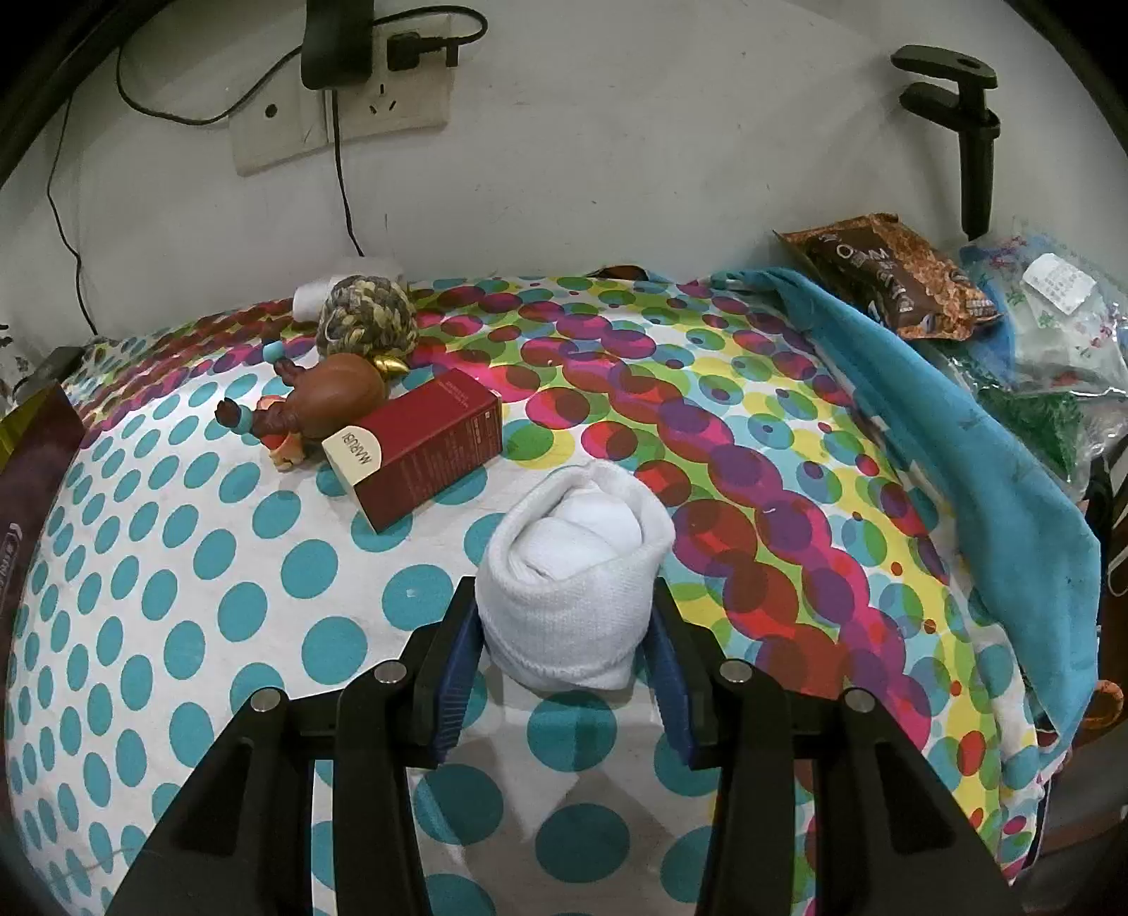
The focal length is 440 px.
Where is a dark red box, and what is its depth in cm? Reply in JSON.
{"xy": [424, 443], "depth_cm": 13.7}
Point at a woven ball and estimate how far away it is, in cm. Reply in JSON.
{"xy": [366, 316], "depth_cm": 16.4}
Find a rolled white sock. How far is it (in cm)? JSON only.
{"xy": [576, 571], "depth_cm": 8.8}
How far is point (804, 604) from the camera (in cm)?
12.9
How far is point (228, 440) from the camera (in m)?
0.173
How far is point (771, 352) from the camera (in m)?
0.231
